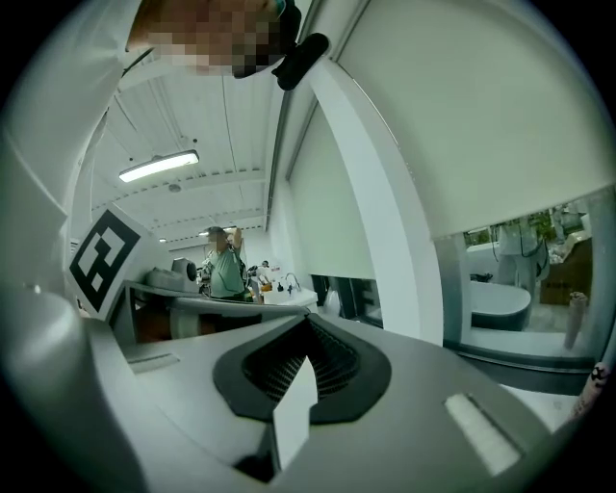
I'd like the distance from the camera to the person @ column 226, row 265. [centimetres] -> 149.4
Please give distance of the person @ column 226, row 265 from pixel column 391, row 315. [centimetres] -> 158.4
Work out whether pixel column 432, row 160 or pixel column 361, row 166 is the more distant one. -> pixel column 361, row 166
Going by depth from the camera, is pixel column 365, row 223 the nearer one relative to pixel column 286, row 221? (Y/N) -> Y
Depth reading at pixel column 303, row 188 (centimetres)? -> 172.6
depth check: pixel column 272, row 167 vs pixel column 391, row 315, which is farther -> pixel column 272, row 167
